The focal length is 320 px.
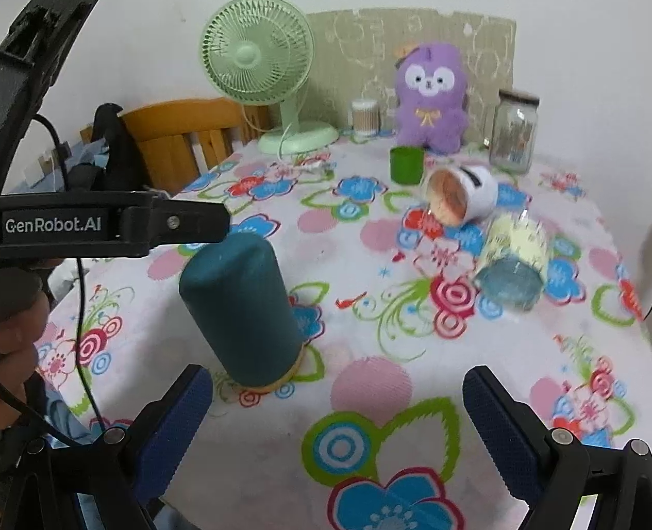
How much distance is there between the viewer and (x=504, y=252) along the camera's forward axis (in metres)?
0.232

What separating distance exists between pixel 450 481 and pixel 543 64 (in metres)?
0.692

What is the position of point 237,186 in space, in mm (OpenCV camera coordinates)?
(-149, -133, 512)

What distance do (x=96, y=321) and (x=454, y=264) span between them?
1.359ft

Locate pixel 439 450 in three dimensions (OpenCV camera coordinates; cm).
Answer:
(7.6, 12.4, 17.6)

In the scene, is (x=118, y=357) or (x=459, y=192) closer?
(x=118, y=357)

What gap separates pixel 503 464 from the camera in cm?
6.9

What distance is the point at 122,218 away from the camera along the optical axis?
7.9 cm

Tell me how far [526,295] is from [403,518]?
0.666ft

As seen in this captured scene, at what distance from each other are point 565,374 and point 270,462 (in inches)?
9.56

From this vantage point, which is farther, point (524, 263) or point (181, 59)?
point (181, 59)

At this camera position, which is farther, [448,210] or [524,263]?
[448,210]

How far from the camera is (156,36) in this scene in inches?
26.15

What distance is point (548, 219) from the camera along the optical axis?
36.1cm

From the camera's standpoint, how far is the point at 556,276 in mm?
281

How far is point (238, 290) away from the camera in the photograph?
0.168 m

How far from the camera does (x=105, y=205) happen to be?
0.080m
